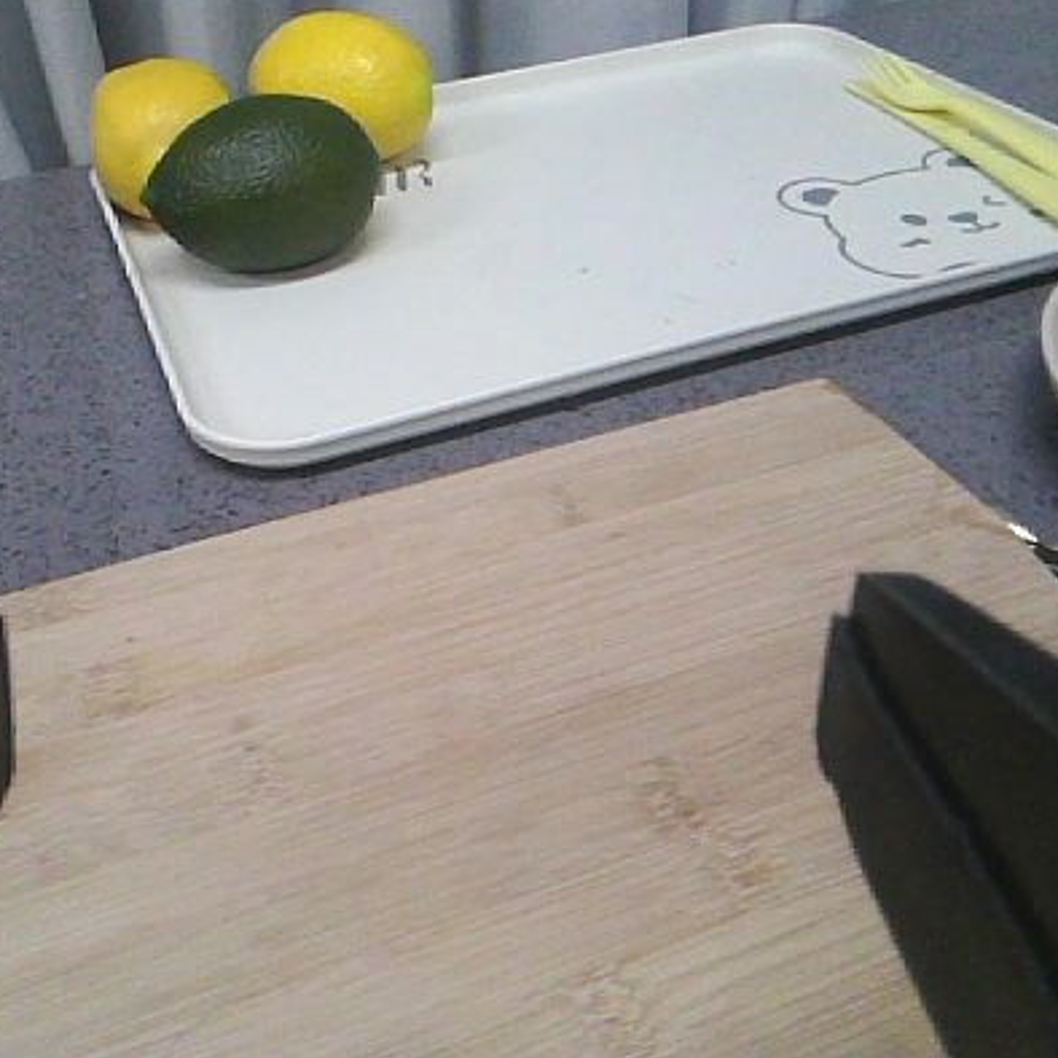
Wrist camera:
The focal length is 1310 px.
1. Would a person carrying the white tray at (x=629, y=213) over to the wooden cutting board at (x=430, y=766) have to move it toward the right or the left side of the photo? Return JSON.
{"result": "left"}
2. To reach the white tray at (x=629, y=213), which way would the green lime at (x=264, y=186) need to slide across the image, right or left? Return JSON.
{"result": "right"}
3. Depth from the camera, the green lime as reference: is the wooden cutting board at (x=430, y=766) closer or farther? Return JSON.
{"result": "closer"}
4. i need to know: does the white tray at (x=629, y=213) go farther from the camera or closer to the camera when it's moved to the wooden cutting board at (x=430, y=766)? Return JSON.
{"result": "closer"}
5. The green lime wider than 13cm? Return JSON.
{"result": false}
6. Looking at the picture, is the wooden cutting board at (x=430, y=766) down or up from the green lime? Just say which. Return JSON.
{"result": "down"}
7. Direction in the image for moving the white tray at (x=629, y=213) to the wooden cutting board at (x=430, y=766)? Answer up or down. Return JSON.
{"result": "down"}
